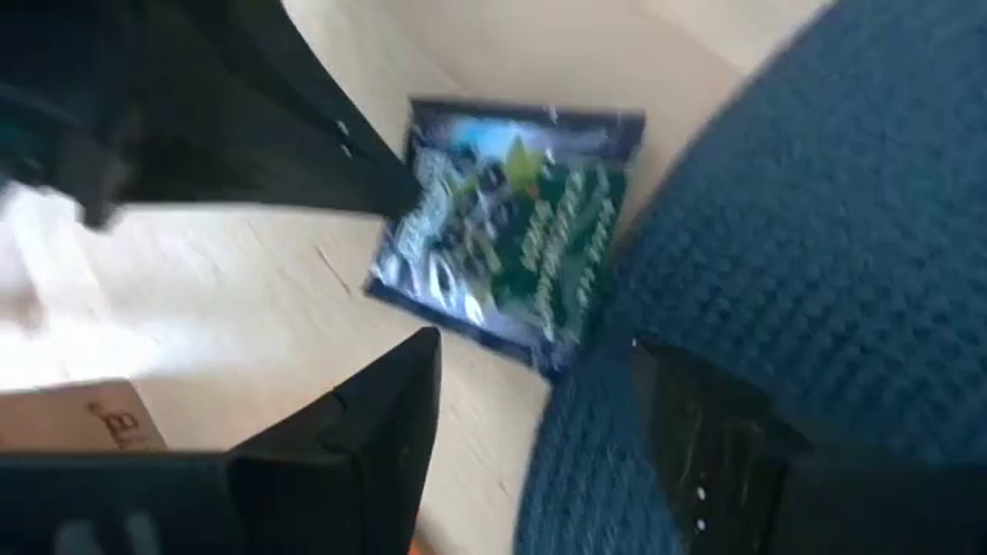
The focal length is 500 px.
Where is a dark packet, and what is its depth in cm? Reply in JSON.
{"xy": [488, 264], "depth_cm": 14.1}
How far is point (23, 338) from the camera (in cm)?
27.6
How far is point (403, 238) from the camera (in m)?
0.156
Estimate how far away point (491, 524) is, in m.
0.138
